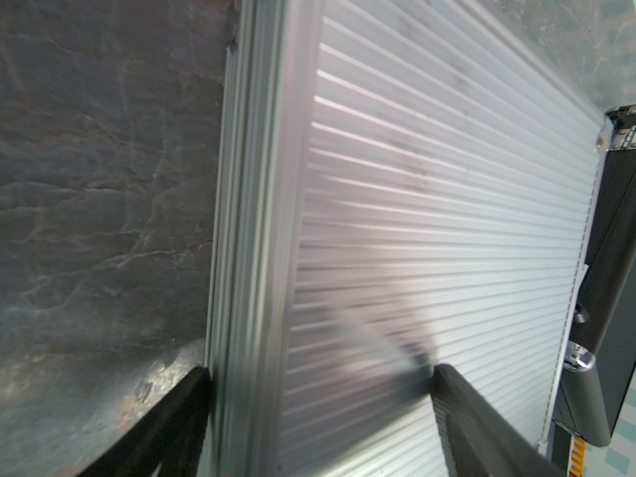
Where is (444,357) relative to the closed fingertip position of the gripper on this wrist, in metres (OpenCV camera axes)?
(0.046, -0.007, 0.003)

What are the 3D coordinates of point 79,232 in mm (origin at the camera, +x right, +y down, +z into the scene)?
(-77, -2, 88)

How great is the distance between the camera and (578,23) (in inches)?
9.91

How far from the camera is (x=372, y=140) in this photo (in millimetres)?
69

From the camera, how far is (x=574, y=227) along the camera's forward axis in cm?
14.2

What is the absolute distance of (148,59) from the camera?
8.9 cm

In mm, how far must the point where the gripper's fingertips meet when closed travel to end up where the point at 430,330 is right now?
42

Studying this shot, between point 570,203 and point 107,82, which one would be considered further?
point 570,203

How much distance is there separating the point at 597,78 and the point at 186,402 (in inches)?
18.53

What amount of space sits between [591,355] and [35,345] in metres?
0.312

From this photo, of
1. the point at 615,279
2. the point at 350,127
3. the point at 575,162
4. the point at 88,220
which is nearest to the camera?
the point at 350,127

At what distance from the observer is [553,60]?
0.236 meters

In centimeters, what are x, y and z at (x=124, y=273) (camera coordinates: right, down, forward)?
(-6.8, 1.2, 9.6)

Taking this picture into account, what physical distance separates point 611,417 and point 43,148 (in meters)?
0.448

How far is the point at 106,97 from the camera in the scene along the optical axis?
0.085 metres

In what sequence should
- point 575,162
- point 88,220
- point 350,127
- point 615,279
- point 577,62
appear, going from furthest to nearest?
point 577,62 > point 615,279 > point 575,162 > point 88,220 > point 350,127

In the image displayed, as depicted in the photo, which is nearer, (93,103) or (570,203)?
(93,103)

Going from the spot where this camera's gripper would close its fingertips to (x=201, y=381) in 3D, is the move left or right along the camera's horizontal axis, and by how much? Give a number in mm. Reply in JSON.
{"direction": "left", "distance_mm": 40}

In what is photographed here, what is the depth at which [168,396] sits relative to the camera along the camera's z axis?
0.267 ft

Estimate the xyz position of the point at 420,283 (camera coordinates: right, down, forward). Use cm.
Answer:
(3.4, 1.4, 8.9)

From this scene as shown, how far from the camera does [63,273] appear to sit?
0.087m

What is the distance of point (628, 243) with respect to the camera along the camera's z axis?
21.9 centimetres

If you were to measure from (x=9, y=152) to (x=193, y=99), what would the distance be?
0.054 meters

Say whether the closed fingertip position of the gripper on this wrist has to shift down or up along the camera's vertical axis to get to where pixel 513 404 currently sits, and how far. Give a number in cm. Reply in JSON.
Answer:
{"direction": "down", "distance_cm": 2.6}

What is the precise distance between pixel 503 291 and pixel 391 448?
7.2cm

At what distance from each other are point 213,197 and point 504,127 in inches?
4.48

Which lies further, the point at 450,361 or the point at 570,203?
the point at 570,203
